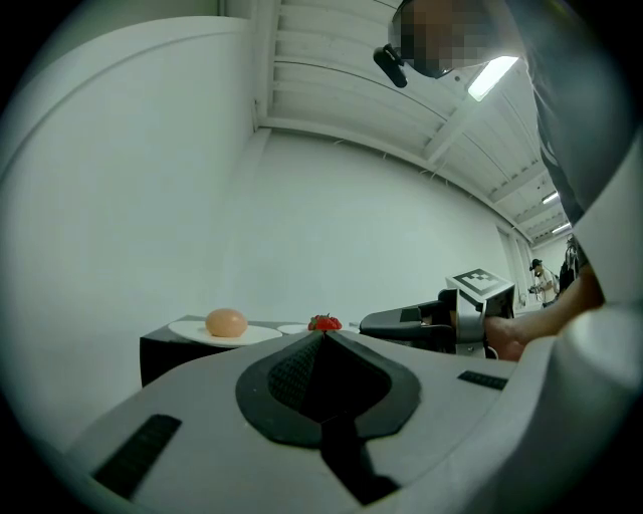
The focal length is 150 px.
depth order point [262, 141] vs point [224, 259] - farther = point [262, 141]
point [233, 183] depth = 99.3 cm
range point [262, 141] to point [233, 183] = 59.9 cm
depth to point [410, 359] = 6.1 cm
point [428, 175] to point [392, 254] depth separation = 49.5 cm
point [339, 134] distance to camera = 135.3 cm
